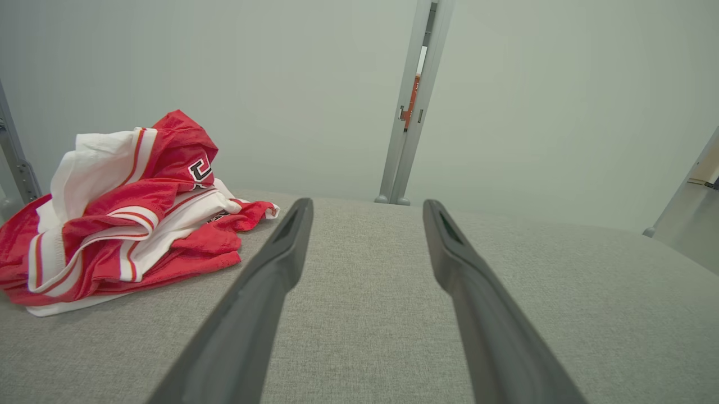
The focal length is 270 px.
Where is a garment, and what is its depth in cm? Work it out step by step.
Pixel: (115, 237)
Edge pixels: (108, 134), (150, 288)
Span in pixels = sqrt((150 - 108)^2 + (288 - 134)^2) = 160 px
True span ≈ 14.9 cm
Distance from the camera = focal length * true span / span in pixels = 270 * 14.9 / 160 = 25.1 cm
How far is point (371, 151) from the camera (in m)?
0.741
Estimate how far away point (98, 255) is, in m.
0.228
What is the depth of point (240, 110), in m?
0.672
